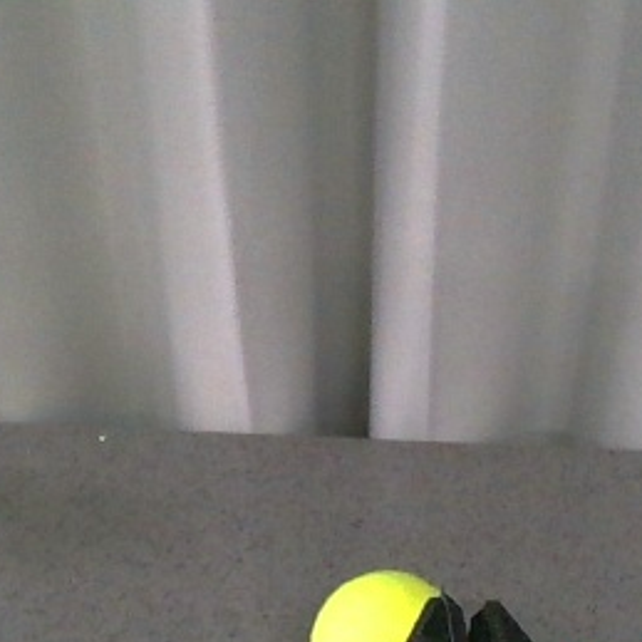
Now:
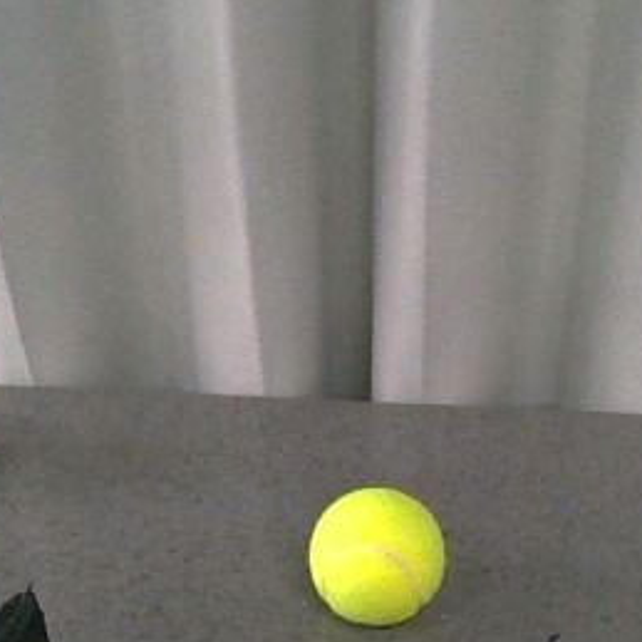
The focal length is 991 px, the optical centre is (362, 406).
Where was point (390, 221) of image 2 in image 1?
[394, 244]
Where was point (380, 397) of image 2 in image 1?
[380, 433]
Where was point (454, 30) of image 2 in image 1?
[471, 31]
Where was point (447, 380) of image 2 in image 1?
[455, 412]
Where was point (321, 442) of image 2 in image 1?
[316, 489]
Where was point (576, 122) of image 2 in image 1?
[605, 132]
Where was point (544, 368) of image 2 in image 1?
[560, 398]
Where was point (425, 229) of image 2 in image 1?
[433, 253]
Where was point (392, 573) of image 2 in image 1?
out of view
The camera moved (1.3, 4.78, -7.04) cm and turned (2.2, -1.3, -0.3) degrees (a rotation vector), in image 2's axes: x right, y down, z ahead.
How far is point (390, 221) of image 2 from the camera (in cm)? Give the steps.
Same point in image 1: (394, 244)
Lens distortion: small
Corrected for the turn = (394, 244) rotated by (-2.2, 1.3, 0.3) degrees = (417, 283)
Disparity in y = 283 − 221 = 62 px
Pixels from centre = 283 − 406 = -123 px
Depth = (focal length × move down − pixels from centre × move ahead) ÷ disparity = (991 × 4.78 − (-123) × (-7.04)) ÷ 62 = (4736.98 − 865.92) ÷ 62 = 3871.06 ÷ 62 = 62.4 cm
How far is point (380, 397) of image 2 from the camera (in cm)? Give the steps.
Same point in image 1: (380, 433)
Lens distortion: small
Corrected for the turn = (380, 433) rotated by (-2.2, 1.3, 0.3) degrees = (402, 471)
Disparity in y = 471 − 397 = 74 px
Pixels from centre = 471 − 406 = 65 px
Depth = (focal length × move down − pixels from centre × move ahead) ÷ disparity = (991 × 4.78 − 65 × (-7.04)) ÷ 74 = (4736.98 − (-457.6)) ÷ 74 = 5194.58 ÷ 74 = 70.2 cm
